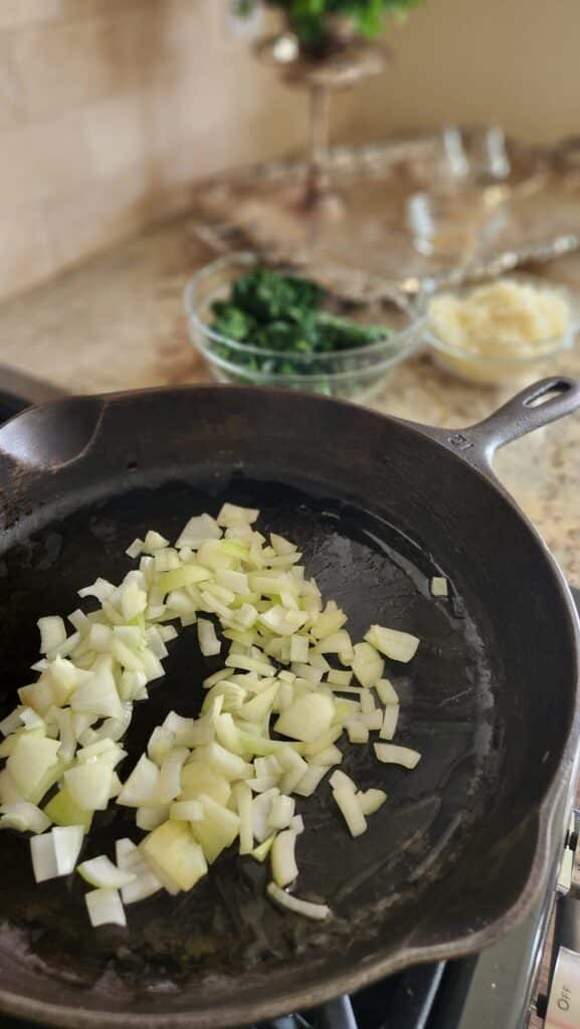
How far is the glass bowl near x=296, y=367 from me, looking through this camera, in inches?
about 30.6 inches
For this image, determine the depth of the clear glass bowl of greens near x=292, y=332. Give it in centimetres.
about 78.8 centimetres
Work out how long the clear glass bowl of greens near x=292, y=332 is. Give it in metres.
about 0.149 metres
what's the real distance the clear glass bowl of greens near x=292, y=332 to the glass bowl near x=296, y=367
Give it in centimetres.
about 2.7 centimetres
